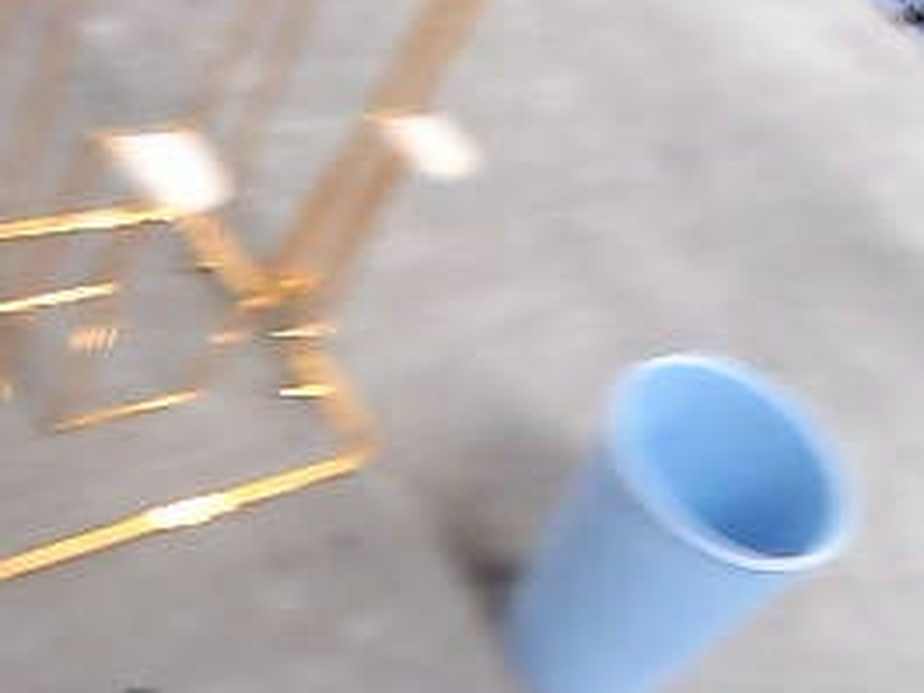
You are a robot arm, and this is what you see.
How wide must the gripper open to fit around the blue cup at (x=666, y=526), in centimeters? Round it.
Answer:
It's about 7 centimeters across.
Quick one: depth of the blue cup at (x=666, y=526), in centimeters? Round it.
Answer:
Approximately 43 centimeters.
